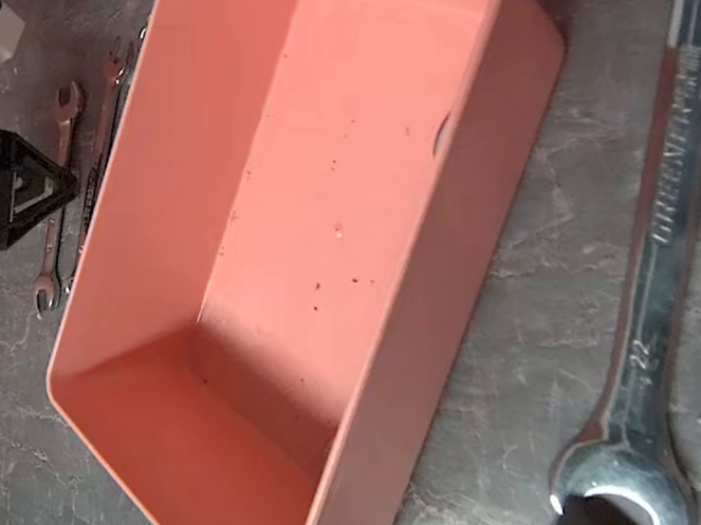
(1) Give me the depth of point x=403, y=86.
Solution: The depth is 326 mm.
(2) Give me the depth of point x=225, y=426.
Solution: The depth is 366 mm.
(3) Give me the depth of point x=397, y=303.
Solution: The depth is 246 mm.
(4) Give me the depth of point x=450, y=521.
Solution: The depth is 320 mm.
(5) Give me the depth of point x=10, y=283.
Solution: The depth is 504 mm.
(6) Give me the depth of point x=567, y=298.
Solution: The depth is 294 mm.
